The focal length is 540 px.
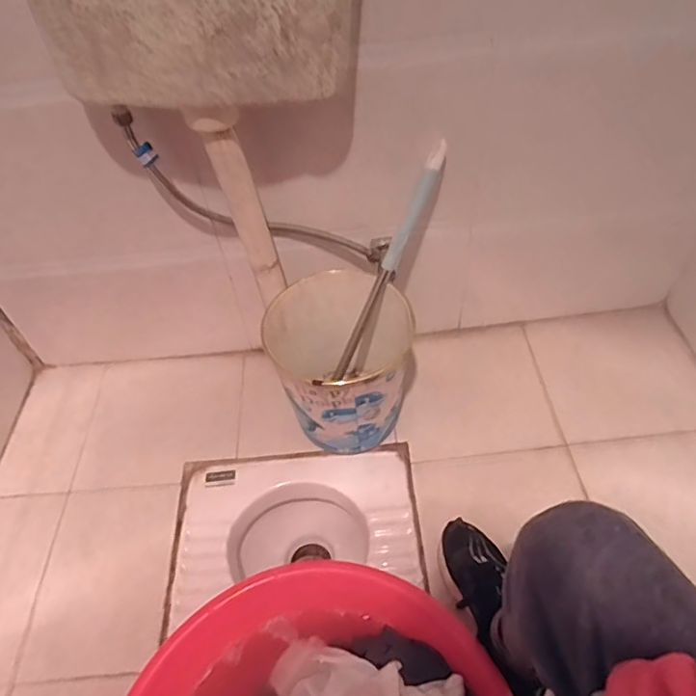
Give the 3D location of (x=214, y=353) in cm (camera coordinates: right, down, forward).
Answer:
(-29.8, 1.2, 120.6)

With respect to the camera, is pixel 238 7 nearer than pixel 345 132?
Yes

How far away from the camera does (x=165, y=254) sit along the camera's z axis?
101.4 cm

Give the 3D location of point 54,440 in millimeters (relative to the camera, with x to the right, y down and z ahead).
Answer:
(-601, 188, 1107)

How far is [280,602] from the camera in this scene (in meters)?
0.766

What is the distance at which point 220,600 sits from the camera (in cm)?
73.7

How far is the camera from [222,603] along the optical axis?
737mm

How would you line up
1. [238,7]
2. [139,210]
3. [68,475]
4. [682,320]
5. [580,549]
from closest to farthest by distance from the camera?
[580,549], [238,7], [139,210], [68,475], [682,320]

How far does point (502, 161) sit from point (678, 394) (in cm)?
59.4

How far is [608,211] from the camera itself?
1048 millimetres

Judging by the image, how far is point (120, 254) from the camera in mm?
1007

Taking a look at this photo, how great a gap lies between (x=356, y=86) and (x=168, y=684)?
86.0 cm

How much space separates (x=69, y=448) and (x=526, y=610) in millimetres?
975

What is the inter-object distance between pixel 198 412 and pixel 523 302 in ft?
2.441

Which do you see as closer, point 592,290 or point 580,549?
point 580,549

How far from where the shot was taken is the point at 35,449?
108.9 cm

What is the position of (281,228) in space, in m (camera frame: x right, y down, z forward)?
(-0.119, -0.215, 0.978)

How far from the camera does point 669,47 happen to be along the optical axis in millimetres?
812

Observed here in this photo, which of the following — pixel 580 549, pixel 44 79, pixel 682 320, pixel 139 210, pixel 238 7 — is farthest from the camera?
pixel 682 320

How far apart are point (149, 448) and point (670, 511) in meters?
0.964

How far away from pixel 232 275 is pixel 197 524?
1.549 ft

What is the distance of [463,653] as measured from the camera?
0.672 metres
